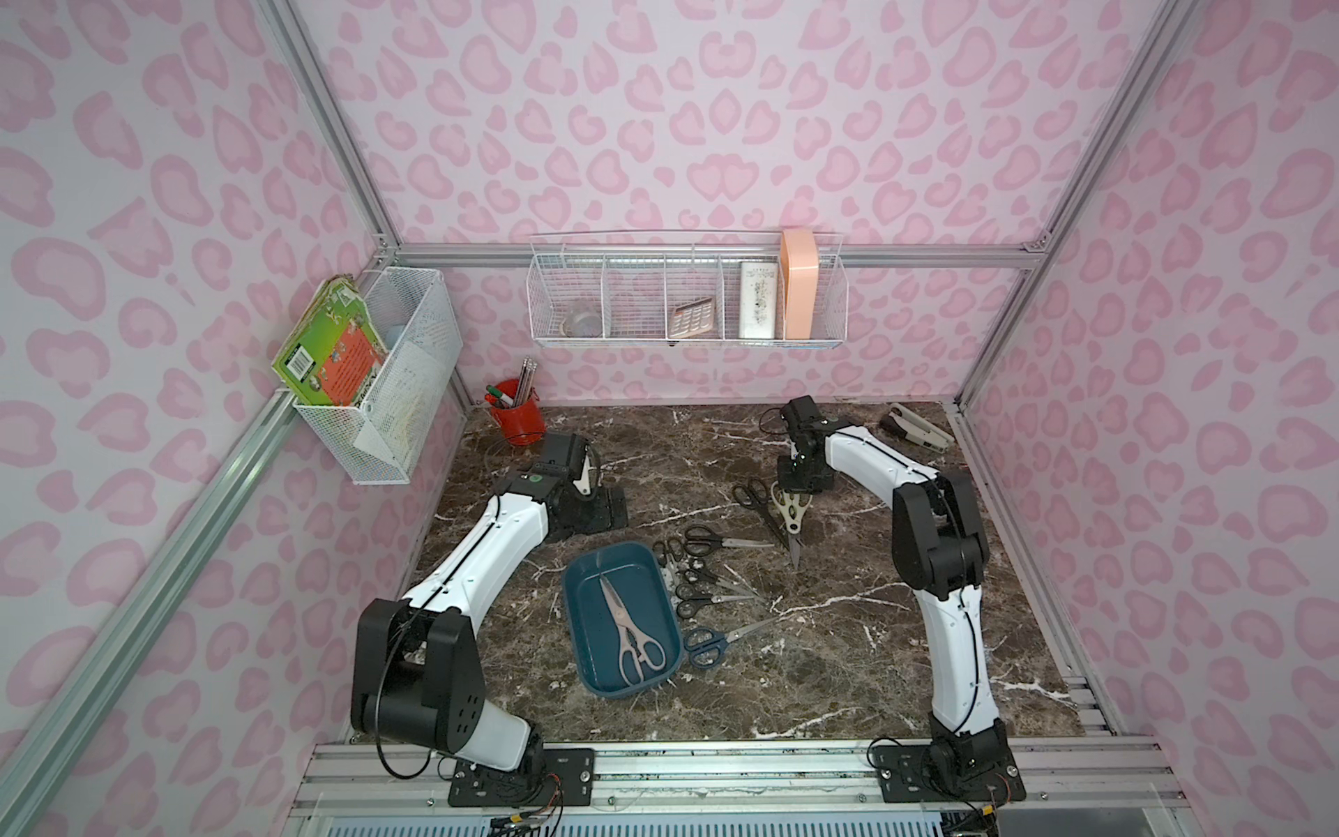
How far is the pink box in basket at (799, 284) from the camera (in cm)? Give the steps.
Real size ≈ 18.5 cm
Edges: (799, 227), (799, 340)
Size in the image = 340 - 227 = 113 px
Focal length ≈ 520 px
Depth = focal length × real size / size in the image = 520 × 18.5 / 113 = 85.1 cm
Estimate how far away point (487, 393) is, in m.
1.09
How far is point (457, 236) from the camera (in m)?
0.96
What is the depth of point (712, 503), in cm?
105.9
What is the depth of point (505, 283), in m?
1.04
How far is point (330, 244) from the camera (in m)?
0.82
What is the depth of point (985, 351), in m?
1.14
